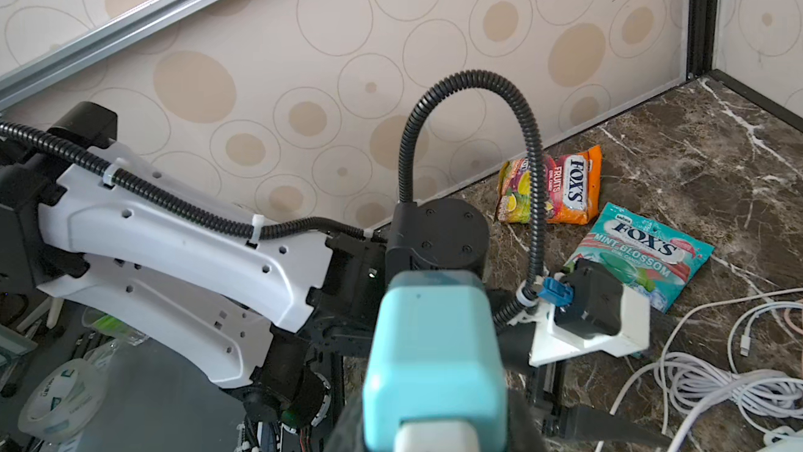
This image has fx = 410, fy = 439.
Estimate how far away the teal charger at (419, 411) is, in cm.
7.2
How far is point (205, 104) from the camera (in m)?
0.602
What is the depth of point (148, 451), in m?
0.583
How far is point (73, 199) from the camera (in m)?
0.252
